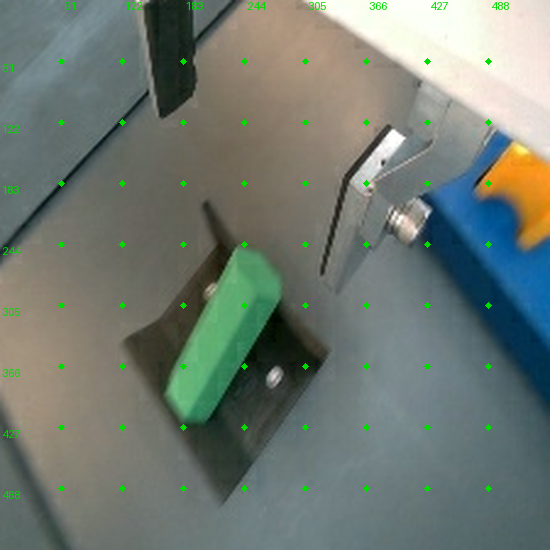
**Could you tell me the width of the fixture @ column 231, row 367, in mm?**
41 mm.

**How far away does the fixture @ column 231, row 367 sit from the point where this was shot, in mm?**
271 mm.

